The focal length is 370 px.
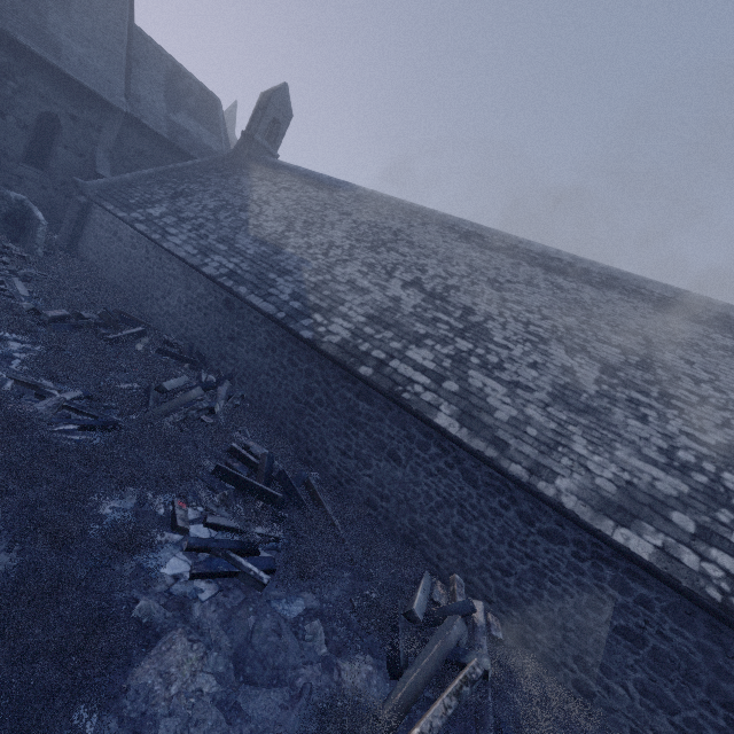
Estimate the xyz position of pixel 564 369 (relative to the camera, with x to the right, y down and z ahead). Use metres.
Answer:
(4.67, 0.07, 8.67)

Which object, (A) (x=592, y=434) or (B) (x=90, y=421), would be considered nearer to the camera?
(B) (x=90, y=421)

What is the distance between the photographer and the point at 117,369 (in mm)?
8867

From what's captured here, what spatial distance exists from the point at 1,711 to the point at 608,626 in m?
7.50

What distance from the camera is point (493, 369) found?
8.58 meters

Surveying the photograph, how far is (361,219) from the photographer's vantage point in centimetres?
1484

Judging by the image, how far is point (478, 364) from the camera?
8703mm

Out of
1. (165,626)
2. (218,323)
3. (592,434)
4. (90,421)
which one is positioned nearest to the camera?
(165,626)

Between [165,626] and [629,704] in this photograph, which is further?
[629,704]

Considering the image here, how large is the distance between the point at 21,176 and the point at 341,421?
64.2 ft

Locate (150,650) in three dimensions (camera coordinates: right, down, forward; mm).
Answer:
(-2294, 3012, 3895)

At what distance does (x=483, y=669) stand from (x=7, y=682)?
521 cm

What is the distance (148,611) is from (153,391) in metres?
5.33

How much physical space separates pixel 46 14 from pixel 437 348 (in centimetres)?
2208

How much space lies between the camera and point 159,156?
67.1ft

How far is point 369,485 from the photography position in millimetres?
8203

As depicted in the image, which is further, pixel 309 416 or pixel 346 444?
pixel 309 416

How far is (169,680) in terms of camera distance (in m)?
3.70

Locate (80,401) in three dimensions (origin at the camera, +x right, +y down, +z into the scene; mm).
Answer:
(-5507, 673, 7062)

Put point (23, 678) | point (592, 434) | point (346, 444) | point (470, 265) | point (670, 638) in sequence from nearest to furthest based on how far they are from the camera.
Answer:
point (23, 678) → point (670, 638) → point (592, 434) → point (346, 444) → point (470, 265)

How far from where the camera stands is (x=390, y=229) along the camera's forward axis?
14211 millimetres

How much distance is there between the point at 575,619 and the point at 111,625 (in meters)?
6.68

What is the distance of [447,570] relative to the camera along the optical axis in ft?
23.5
